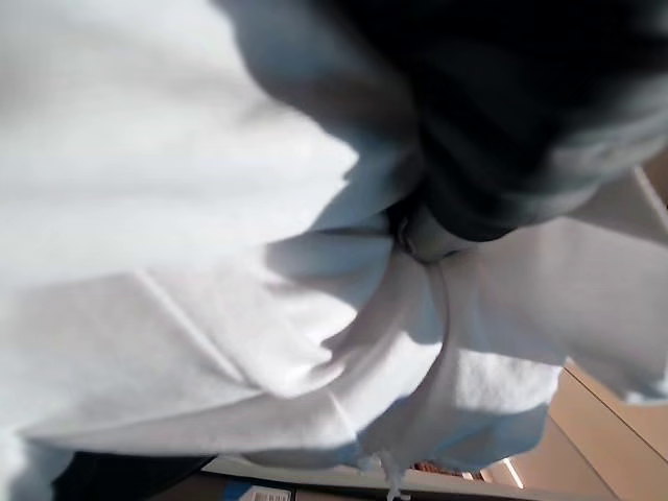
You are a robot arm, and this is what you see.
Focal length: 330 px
Q: camera to the spot at (538,371) distance pls
Use m. Tell me briefly.
A: The distance from the camera to the spot at (538,371) is 0.106 metres.
Q: Let me know the depth of the spot at (134,229). Use m. Tell me briefly.
A: The camera sees the spot at (134,229) at a depth of 0.069 metres.
Q: Say the depth of the spot at (224,119). Use m. Tell me briefly.
A: Along the camera's viewing axis, the spot at (224,119) is 0.065 metres out.
Q: How far apart are the spot at (194,339) and the spot at (329,431) in real space, point to point, in m? Tell me briefly.
A: From the spot at (194,339) to the spot at (329,431) it is 0.040 metres.
Q: How much distance separates the camera from the spot at (329,431), in m? Tell me briefly.
A: Seen from the camera, the spot at (329,431) lies at a depth of 0.081 metres.
Q: The spot at (194,339) is how far from the camera, in m? Tell me briefly.
A: In camera coordinates, the spot at (194,339) has a depth of 0.075 metres.
